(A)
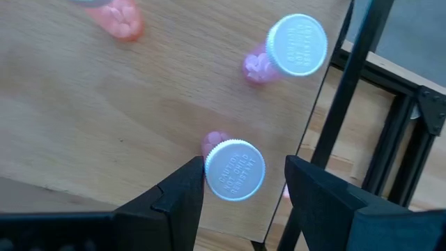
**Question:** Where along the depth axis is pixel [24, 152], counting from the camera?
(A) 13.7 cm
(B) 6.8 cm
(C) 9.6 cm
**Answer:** A

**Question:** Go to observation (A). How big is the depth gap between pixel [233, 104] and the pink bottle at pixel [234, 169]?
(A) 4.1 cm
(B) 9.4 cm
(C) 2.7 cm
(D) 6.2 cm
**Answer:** D

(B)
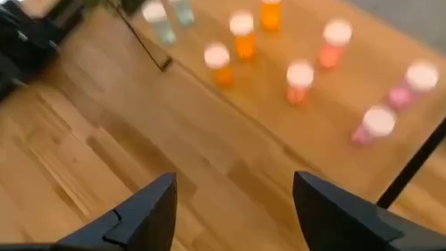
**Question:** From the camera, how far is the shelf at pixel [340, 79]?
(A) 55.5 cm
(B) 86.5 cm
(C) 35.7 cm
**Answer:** C

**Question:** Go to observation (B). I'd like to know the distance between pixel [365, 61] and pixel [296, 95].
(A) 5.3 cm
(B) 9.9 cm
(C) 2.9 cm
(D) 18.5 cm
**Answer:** B

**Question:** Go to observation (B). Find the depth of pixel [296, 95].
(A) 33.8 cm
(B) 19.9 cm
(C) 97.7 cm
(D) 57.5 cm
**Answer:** A

